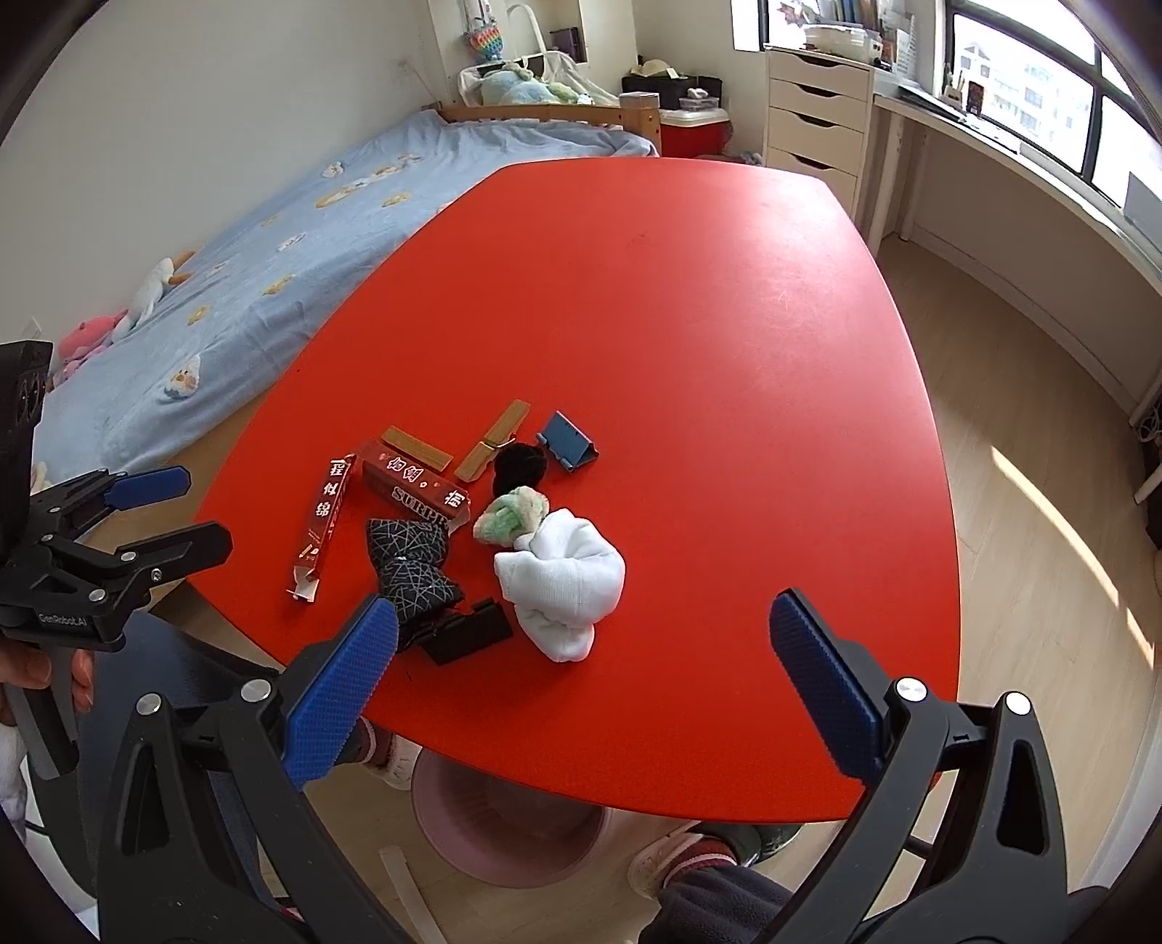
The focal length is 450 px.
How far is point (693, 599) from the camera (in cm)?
19.5
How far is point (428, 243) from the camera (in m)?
0.454
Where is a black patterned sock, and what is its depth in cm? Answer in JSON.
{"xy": [409, 566], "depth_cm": 18.5}
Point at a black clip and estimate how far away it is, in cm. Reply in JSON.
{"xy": [469, 627], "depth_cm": 18.1}
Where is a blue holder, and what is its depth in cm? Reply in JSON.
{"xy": [566, 440], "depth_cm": 24.3}
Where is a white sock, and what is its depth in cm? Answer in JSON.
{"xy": [566, 574], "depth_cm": 16.6}
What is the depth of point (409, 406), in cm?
29.2
